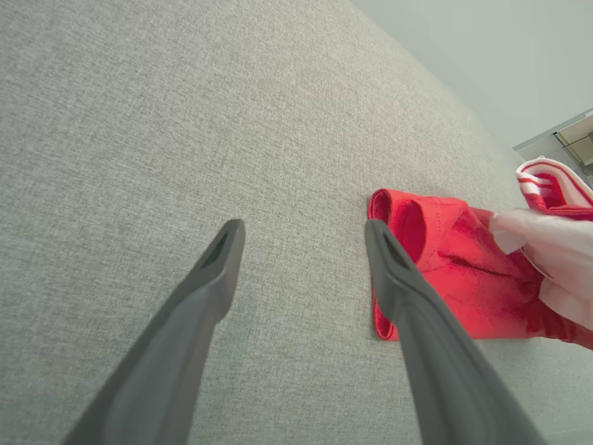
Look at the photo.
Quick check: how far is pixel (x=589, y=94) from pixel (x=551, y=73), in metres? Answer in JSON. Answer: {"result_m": 0.126}
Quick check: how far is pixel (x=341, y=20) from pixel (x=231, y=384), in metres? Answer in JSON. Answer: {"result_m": 0.320}
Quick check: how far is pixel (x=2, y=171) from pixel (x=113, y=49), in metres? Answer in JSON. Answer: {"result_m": 0.077}
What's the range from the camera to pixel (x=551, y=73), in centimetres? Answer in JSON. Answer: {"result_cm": 67.7}
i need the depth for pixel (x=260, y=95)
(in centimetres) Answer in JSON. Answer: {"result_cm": 18.4}
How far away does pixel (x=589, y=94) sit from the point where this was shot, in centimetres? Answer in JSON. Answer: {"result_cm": 69.8}
